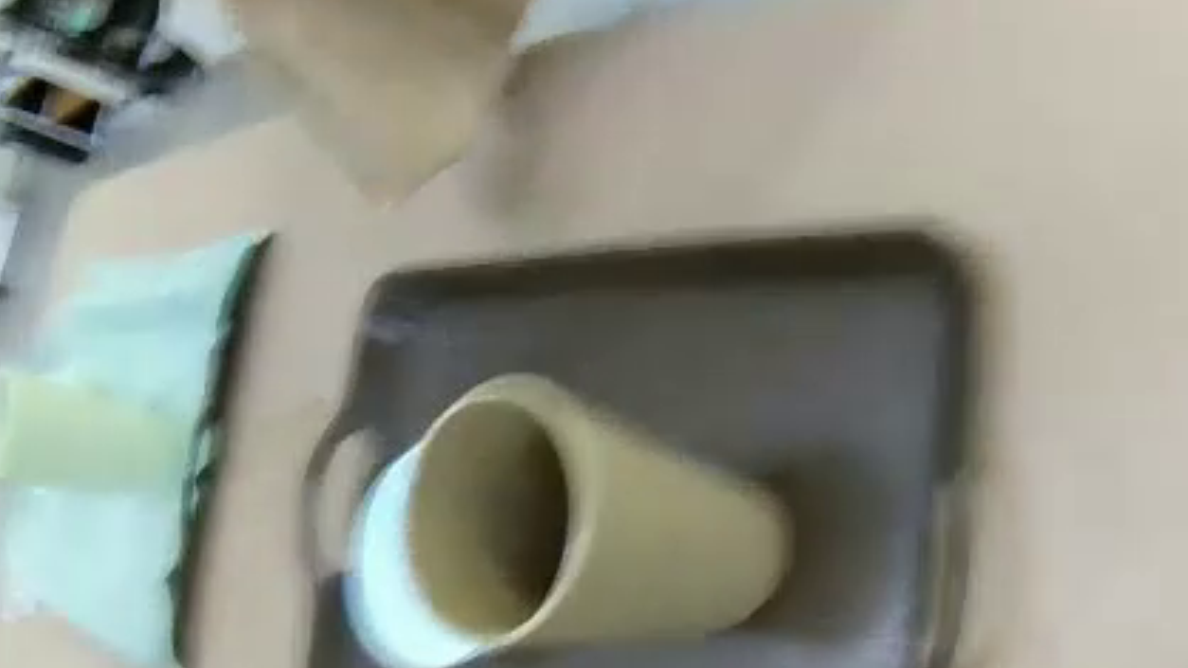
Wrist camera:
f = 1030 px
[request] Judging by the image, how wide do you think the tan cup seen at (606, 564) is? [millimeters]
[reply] A grasp on the tan cup seen at (606, 564) requires a jaw opening of about 84 millimetres.
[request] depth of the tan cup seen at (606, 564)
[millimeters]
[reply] The depth at the tan cup seen at (606, 564) is 328 millimetres.
